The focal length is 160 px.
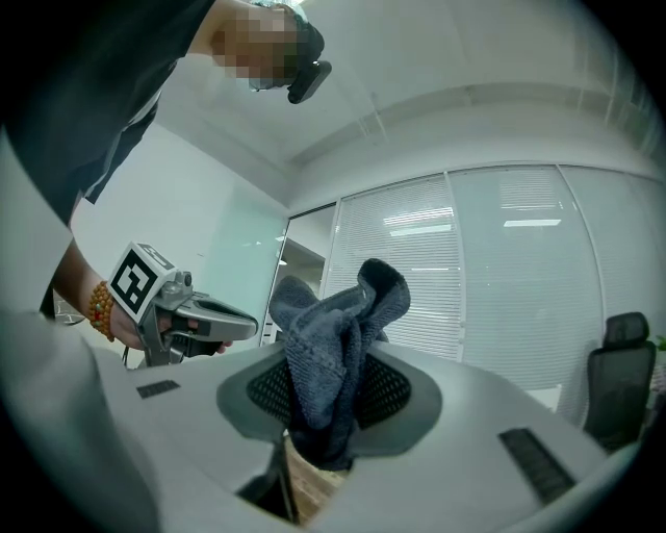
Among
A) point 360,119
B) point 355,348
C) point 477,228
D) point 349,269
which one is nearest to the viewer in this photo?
point 355,348

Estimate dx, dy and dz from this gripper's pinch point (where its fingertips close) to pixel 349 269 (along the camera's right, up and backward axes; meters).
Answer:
(0.145, 0.003, -1.286)

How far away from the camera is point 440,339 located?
799 millimetres

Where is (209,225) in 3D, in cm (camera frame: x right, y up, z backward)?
(-140.2, 43.2, -148.2)

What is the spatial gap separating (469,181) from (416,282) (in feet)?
3.140

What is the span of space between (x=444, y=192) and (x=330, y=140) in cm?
193.7

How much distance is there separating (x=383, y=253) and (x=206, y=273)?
180.5 cm

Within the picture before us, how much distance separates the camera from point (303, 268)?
209.6 cm

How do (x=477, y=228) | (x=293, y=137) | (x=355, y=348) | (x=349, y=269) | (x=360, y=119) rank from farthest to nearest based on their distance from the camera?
(x=293, y=137) → (x=360, y=119) → (x=349, y=269) → (x=477, y=228) → (x=355, y=348)

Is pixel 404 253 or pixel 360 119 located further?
pixel 360 119

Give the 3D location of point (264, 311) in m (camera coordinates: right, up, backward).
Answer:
(-0.891, -0.626, -1.891)

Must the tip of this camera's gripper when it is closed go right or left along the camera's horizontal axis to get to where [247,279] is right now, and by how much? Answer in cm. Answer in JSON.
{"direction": "left", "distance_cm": 105.3}

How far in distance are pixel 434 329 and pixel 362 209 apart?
1.230 m

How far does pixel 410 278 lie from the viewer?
1.048 meters

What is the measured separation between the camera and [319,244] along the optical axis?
1971 millimetres

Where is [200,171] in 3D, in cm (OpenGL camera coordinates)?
(-159.0, 110.1, -137.3)

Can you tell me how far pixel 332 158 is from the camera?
220.1 centimetres

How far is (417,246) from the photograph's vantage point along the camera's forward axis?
108.9cm

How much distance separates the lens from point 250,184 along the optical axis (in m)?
1.883

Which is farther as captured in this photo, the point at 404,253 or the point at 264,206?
the point at 264,206

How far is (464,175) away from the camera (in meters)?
0.985

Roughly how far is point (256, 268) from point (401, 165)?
206.6 cm

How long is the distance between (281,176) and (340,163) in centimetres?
100.5

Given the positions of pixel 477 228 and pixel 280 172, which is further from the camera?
pixel 280 172

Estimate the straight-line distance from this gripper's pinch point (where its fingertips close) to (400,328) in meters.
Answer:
1.052

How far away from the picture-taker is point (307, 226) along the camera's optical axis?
222.0 centimetres

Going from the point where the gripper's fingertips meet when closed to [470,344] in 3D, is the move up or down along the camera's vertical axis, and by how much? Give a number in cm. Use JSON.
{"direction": "down", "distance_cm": 41.8}
